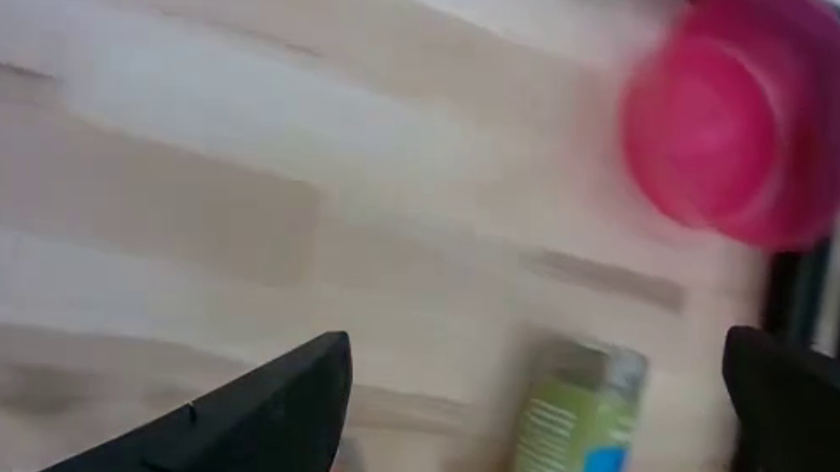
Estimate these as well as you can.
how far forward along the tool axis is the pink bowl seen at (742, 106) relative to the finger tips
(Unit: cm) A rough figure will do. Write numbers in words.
Twenty centimetres.
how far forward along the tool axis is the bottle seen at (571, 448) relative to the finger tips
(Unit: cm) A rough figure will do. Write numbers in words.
Eight centimetres.
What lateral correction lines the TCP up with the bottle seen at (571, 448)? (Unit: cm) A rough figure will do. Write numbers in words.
Two centimetres right.
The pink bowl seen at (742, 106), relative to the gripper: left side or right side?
Right.
